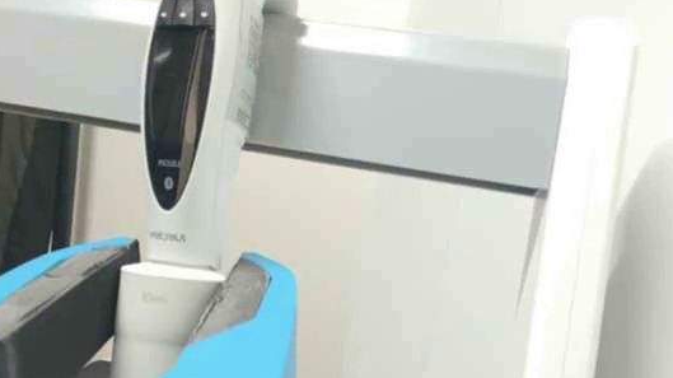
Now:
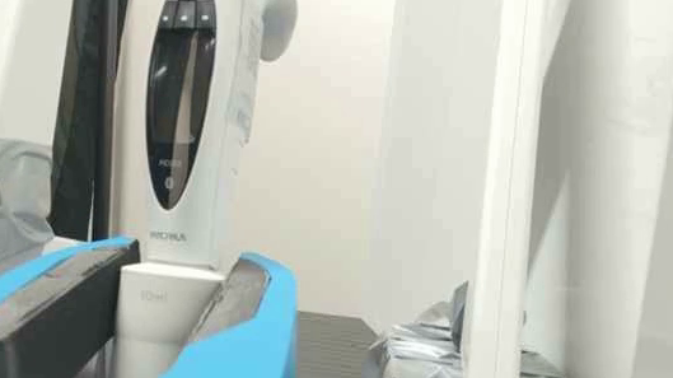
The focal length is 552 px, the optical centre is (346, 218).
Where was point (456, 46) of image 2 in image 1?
[455, 224]
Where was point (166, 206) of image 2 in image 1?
moved
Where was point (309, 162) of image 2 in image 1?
[290, 205]
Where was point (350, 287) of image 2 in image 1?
[325, 343]
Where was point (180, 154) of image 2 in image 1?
moved
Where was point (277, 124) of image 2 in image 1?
[258, 160]
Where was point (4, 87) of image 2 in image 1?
out of view
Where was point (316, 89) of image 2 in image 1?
hidden
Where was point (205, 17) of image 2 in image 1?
moved
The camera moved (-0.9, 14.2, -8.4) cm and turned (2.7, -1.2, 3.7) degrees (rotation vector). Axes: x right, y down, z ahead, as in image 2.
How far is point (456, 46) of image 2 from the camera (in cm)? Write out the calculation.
Match in image 1: (455, 224)
Lens distortion: small
Corrected for the turn = (455, 224) rotated by (-2.7, 1.2, -3.7) degrees = (468, 243)
Disparity in y = 243 - 46 = 197 px
Pixels from centre = 243 - 218 = 25 px
Depth = (focal length * move down - pixels from centre * move ahead) / disparity = (552 * 14.2 - 25 * (-8.4)) / 197 = (7838.4 - (-210)) / 197 = 8048.4 / 197 = 40.9 cm
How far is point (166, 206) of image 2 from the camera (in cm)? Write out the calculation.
Match in image 1: it moved, so can't triangulate
Depth by eye: about 12.9 cm
